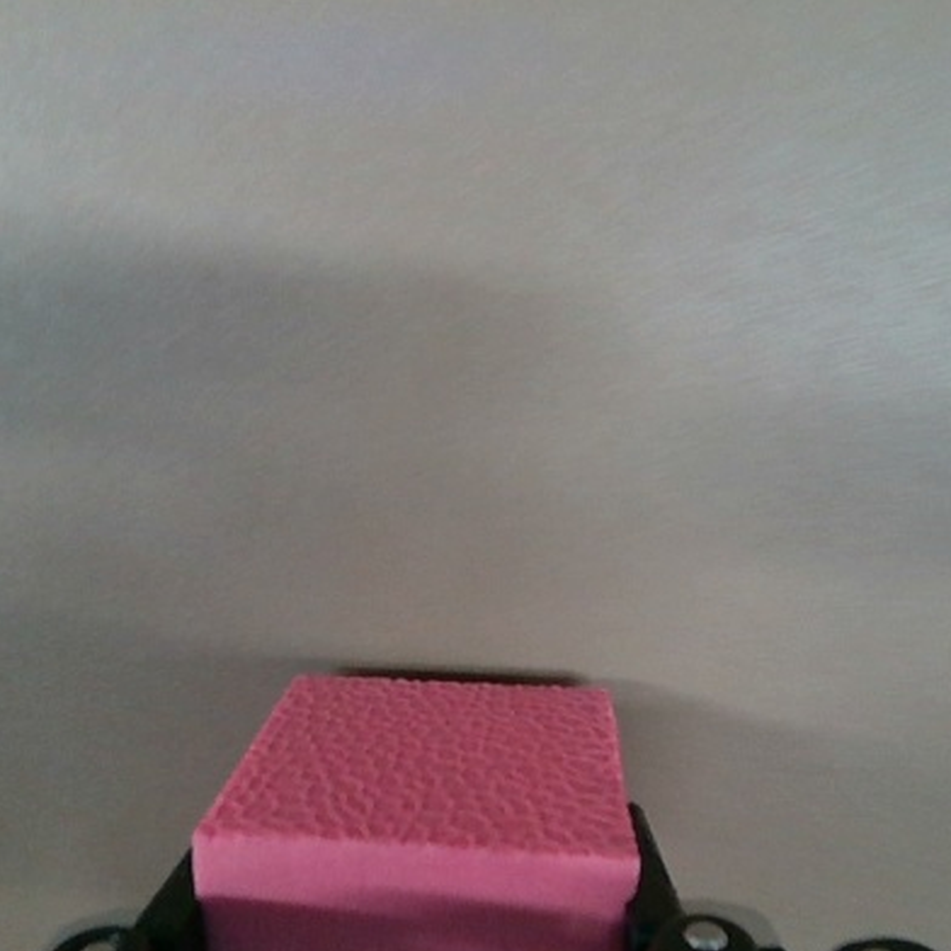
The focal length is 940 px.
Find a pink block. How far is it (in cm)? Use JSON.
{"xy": [418, 847], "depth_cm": 12.0}
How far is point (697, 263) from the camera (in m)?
0.172
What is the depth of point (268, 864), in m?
0.121
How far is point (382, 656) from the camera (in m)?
0.190
